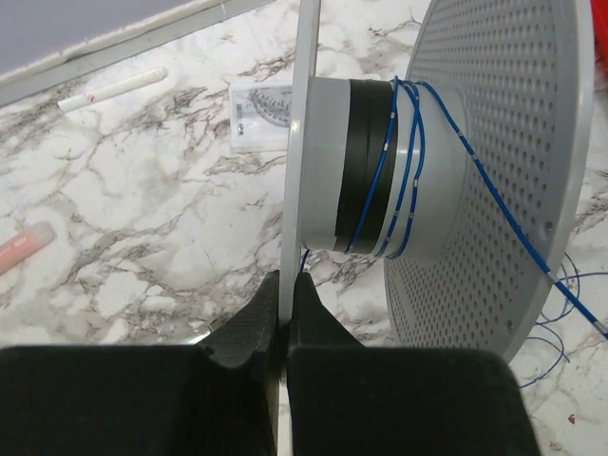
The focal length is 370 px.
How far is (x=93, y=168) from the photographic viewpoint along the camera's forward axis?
1.357ft

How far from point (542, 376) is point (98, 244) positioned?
0.499m

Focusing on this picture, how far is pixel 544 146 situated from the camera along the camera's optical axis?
9.2 centimetres

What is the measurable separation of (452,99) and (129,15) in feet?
1.453

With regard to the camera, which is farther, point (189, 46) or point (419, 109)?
point (189, 46)

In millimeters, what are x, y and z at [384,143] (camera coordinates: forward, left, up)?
(135, -28, 32)

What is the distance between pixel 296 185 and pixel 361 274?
1.043 ft

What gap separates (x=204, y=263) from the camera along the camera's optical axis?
0.402 metres

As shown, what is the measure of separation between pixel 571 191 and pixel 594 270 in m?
0.412

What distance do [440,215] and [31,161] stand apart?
1.503ft

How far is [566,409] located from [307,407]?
0.482m

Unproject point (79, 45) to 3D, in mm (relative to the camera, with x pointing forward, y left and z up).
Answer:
(437, 270, 222)

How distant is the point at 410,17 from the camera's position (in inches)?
17.39

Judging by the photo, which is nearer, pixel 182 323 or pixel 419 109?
pixel 419 109

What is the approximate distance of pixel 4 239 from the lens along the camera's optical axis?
1.320 feet

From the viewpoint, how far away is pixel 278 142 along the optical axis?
418 millimetres

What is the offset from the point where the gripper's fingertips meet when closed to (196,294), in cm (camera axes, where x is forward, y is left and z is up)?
(24.9, 11.2, -4.8)

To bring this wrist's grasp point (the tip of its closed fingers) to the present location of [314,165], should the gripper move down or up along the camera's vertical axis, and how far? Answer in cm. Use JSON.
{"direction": "up", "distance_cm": 4.3}

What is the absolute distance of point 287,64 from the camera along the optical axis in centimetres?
43.2

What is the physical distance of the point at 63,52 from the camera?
17.13 inches

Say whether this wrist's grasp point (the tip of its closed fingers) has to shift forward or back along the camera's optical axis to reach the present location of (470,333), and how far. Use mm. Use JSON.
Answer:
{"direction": "back", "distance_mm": 24}

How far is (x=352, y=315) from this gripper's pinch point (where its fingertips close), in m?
0.264

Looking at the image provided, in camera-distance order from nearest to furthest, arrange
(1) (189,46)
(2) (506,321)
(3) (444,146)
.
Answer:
(2) (506,321) < (3) (444,146) < (1) (189,46)

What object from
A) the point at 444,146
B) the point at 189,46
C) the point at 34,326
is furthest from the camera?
the point at 189,46

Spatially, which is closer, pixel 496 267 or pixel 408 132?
pixel 496 267

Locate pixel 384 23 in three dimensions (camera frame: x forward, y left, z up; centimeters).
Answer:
(44.1, -9.2, 25.0)

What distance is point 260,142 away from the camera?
1.374 feet
